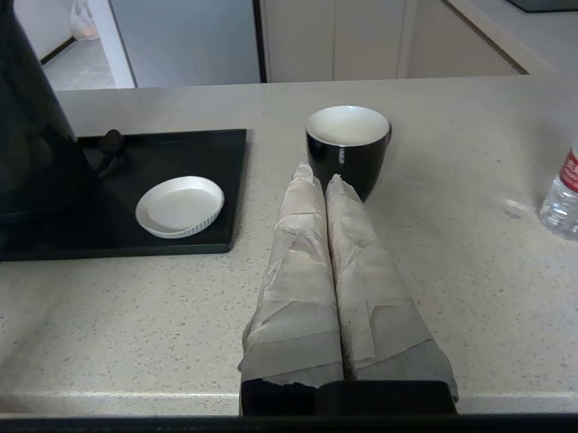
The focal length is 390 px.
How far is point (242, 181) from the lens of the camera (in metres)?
0.490

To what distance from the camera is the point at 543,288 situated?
0.359 m

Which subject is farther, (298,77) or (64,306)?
(298,77)

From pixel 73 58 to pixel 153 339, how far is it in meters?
3.914

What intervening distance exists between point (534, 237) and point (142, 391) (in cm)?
40.0

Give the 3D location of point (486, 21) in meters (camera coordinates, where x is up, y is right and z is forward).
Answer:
(0.474, 0.483, 0.936)

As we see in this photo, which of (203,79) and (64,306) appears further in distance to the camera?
(203,79)

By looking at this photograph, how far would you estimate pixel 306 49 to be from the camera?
1655mm

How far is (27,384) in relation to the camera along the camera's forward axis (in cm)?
30.1

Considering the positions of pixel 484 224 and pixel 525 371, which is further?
pixel 484 224

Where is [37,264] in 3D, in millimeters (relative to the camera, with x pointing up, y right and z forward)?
(-48, -250, 385)

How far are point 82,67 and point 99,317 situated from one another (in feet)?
11.854

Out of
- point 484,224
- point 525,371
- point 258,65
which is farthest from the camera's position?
point 258,65

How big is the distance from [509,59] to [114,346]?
97.8 cm

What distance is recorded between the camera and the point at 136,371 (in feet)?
1.009

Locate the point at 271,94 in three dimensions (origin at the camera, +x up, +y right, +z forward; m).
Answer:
(0.205, -0.028, 0.652)

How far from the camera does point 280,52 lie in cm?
166.9

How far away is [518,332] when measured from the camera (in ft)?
1.076

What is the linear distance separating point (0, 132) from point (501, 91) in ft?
2.248

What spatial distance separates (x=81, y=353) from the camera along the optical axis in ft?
1.048

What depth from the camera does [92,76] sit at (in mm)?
3146

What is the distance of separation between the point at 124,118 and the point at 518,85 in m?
0.644

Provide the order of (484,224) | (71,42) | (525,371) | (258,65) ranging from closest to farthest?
(525,371) → (484,224) → (258,65) → (71,42)
